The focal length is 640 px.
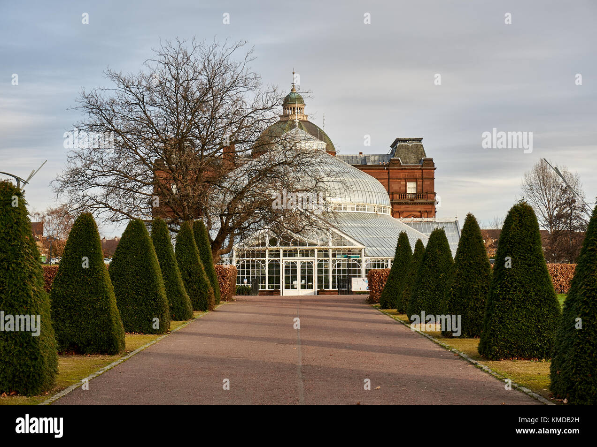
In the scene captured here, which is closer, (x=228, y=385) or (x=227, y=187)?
(x=228, y=385)

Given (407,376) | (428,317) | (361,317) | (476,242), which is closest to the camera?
(407,376)

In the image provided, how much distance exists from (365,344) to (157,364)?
5306mm

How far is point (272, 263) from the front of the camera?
4053cm

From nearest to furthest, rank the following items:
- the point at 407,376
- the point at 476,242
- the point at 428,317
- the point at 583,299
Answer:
the point at 583,299, the point at 407,376, the point at 476,242, the point at 428,317

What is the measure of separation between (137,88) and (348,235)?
62.8 ft

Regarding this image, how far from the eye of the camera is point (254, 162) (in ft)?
87.4

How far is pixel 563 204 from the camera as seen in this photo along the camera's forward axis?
4898cm

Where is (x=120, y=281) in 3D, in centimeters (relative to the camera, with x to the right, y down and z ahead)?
(-449, 146, 1605)

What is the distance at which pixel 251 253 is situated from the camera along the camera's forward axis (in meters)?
40.4

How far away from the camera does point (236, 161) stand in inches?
1050

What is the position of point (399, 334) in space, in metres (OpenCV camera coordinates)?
(2.69, 2.96, 16.91)

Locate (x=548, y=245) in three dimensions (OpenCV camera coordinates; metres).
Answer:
(20.09, 1.77, 51.04)

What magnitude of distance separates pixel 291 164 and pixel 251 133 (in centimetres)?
210

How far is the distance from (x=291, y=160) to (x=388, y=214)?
28.7 metres

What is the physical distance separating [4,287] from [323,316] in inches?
600

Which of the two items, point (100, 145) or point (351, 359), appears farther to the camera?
point (100, 145)

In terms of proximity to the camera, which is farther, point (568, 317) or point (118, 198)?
point (118, 198)

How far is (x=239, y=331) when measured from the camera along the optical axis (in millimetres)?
17341

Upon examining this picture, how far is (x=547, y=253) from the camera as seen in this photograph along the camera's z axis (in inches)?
1987

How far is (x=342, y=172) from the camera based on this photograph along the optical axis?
2045 inches

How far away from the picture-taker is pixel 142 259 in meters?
16.2

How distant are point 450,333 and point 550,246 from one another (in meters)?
37.9
